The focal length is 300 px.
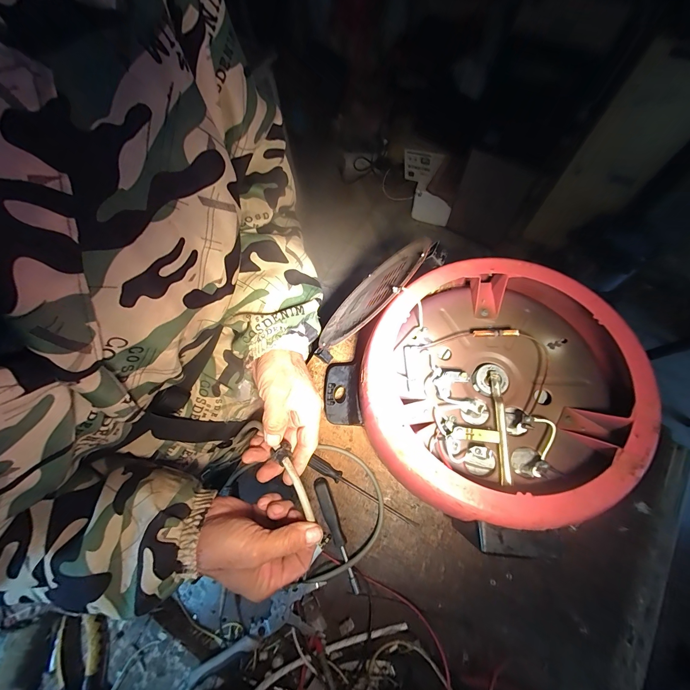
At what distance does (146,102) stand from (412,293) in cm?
30.9

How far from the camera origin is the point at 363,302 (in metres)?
0.536

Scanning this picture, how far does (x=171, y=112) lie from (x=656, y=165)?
5.441 feet

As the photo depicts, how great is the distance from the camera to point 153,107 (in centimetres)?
18.3

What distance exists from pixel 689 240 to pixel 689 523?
1124 millimetres

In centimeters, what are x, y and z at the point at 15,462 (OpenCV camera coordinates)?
(-19.5, 7.0, 17.7)

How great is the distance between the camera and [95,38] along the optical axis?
15.4 cm

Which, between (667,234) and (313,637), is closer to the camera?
(313,637)

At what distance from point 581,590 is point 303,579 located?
40.4 cm

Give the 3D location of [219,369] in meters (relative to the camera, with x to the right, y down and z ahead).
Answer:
(-0.152, 0.030, 0.362)

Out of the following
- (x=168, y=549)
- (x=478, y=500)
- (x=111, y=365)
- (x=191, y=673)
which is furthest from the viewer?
(x=191, y=673)

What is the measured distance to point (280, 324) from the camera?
31.0 cm

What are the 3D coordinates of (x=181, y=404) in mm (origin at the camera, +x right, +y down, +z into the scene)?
(-184, 66, 336)

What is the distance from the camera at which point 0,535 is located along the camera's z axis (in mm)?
243

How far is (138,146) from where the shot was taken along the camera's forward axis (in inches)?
7.21

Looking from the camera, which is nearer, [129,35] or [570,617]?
[129,35]

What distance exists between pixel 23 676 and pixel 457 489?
606mm

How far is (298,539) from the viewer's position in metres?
0.282

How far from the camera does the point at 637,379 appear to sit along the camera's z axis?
32.8 centimetres

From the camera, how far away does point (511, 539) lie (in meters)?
0.302

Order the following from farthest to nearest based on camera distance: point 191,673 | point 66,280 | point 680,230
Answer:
point 680,230
point 191,673
point 66,280

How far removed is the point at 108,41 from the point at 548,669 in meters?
0.754

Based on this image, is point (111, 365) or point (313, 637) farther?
point (313, 637)
